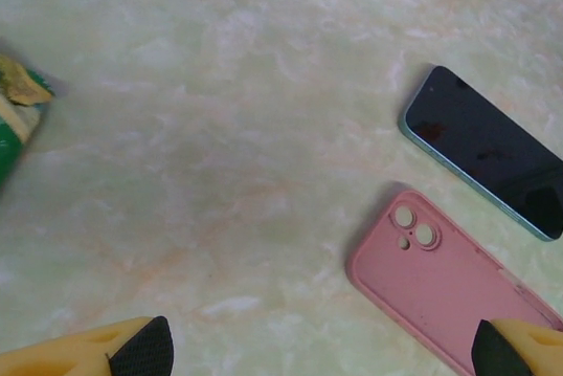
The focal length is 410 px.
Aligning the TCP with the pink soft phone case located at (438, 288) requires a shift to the right.
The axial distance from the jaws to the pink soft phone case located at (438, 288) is 13 centimeters.
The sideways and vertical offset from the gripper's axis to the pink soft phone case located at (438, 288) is 7 centimeters right and 11 centimeters down.
